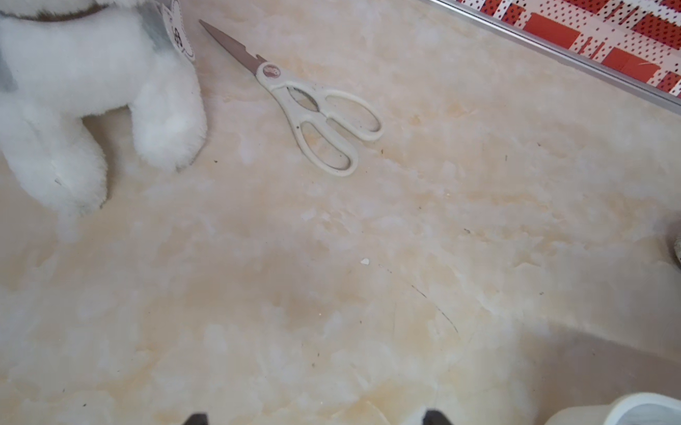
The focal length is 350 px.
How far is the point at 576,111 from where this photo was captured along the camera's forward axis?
16.38 inches

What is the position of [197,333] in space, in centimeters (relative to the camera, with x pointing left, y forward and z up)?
(9.7, 22.5, -7.7)

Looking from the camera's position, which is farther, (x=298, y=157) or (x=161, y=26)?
(x=298, y=157)

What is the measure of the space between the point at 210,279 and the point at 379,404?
14.3 centimetres

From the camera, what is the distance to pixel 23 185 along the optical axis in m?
0.213

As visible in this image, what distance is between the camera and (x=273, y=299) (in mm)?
247

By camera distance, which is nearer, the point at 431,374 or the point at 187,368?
the point at 187,368

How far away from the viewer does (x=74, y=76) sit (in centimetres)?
17.9

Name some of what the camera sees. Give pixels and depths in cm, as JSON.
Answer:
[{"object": "plush husky", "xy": [69, 60], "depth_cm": 17.2}]

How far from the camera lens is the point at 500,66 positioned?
41.5 cm

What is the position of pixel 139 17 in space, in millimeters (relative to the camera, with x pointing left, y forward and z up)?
(107, 183, 96)

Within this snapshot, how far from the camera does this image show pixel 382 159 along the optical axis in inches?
12.70

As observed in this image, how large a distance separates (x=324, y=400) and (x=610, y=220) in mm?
322

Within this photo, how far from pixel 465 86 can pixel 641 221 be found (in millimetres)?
214

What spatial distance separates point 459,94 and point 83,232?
0.361 metres

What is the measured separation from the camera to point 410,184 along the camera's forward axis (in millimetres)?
319

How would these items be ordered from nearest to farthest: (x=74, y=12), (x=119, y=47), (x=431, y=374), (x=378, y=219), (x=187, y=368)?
(x=74, y=12), (x=119, y=47), (x=187, y=368), (x=431, y=374), (x=378, y=219)

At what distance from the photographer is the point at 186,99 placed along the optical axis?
0.242 metres
